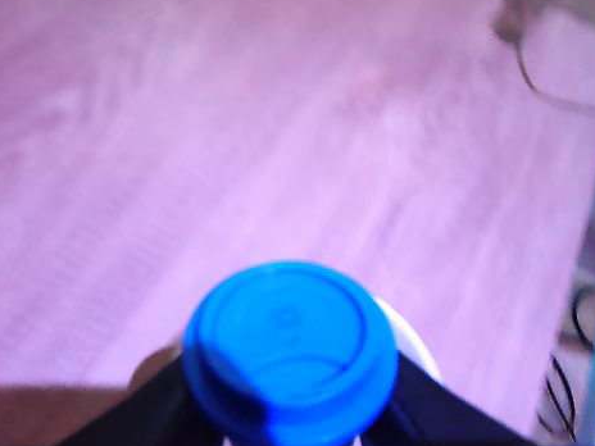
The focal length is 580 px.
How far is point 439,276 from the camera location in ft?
0.977

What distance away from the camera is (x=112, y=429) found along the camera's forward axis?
82 mm

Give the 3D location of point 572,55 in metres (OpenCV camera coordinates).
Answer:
(0.193, -0.118, 0.418)

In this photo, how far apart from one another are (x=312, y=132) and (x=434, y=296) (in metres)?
0.116

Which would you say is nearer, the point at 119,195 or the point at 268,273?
the point at 268,273

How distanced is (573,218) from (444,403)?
280mm

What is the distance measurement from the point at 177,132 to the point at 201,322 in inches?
9.68

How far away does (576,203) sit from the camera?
1.124 feet

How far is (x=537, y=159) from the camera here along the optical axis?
0.357 meters

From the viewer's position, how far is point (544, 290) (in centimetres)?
30.5

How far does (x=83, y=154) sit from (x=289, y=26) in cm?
16.7

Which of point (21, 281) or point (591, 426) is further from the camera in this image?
point (591, 426)

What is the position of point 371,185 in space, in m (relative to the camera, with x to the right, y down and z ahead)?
(0.041, -0.021, 0.322)

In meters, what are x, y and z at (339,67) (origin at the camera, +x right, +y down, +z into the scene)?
(0.027, -0.100, 0.371)

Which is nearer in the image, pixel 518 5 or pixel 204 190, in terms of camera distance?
pixel 204 190

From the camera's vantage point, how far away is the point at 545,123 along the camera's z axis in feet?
1.230

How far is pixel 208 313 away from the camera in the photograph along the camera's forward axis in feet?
0.290

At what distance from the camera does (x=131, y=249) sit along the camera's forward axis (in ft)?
0.899

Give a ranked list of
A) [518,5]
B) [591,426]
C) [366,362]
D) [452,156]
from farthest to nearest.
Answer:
[518,5] → [452,156] → [591,426] → [366,362]

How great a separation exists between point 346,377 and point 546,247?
272 mm

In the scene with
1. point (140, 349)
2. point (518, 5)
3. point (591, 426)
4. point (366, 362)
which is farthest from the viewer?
point (518, 5)

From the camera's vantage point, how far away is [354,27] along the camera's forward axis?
395 mm
